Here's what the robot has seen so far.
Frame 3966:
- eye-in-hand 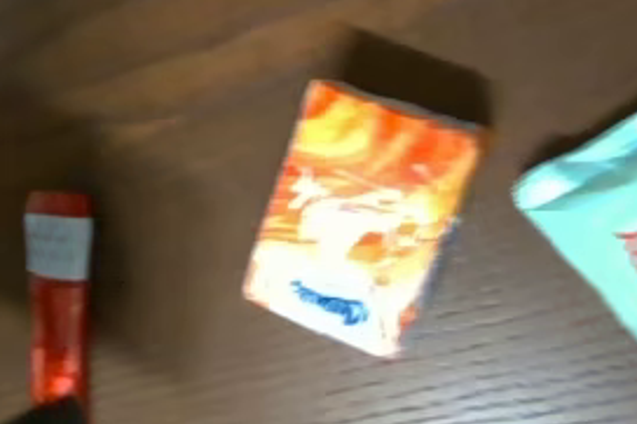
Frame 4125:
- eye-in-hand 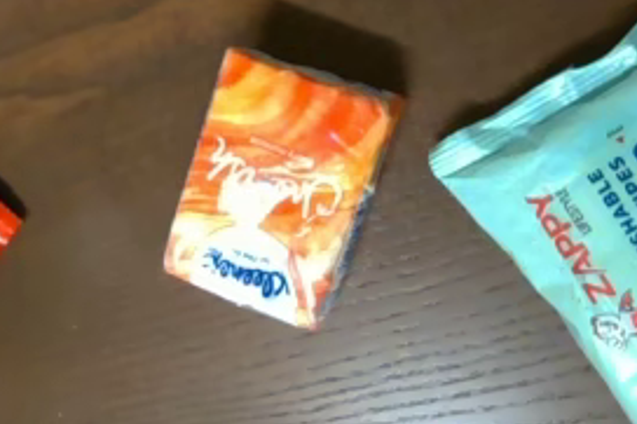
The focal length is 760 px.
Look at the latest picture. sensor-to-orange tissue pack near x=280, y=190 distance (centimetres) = 22.1
